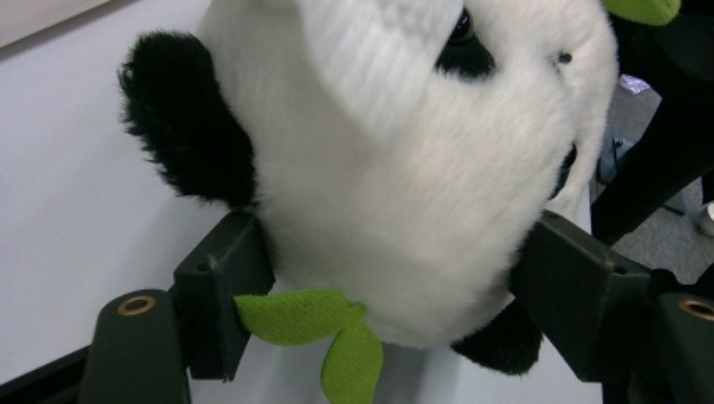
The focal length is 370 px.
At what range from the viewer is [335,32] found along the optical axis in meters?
0.075

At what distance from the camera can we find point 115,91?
0.196 metres

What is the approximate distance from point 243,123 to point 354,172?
2.6cm

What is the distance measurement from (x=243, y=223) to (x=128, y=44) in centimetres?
19.7

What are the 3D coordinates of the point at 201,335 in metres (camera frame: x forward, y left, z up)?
(0.070, 0.030, -0.026)

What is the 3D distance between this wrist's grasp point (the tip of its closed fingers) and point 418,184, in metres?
0.043

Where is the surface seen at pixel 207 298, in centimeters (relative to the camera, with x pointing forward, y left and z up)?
(6.9, 2.8, -1.8)

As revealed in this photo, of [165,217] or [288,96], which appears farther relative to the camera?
[165,217]

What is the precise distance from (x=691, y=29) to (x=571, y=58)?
1.036ft

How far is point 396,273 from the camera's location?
80 mm

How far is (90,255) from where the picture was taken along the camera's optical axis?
14.9cm

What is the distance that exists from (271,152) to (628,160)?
0.456 meters

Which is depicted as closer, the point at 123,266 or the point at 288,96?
the point at 288,96

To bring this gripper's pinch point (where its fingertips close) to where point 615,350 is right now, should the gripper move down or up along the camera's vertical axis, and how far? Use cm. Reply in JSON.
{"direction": "down", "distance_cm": 2.0}

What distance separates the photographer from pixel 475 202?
0.239 ft

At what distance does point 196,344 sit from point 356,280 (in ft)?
0.116

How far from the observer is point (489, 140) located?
2.81 inches

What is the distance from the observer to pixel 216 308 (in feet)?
0.226

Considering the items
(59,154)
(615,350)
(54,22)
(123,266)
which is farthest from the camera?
(54,22)

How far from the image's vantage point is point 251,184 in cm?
8.3

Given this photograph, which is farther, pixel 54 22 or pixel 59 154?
pixel 54 22

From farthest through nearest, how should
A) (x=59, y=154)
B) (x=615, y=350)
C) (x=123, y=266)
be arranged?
(x=59, y=154) > (x=123, y=266) > (x=615, y=350)

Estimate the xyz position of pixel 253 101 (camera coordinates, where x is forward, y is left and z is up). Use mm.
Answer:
(75, 21, 21)

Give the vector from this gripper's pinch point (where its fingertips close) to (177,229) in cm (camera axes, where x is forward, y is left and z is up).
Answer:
(4.8, 8.9, -0.5)

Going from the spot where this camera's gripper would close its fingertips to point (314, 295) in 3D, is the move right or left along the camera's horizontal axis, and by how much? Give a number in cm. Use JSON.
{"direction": "left", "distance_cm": 1.9}

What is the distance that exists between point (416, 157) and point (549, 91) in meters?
0.031

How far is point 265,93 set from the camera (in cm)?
7.3
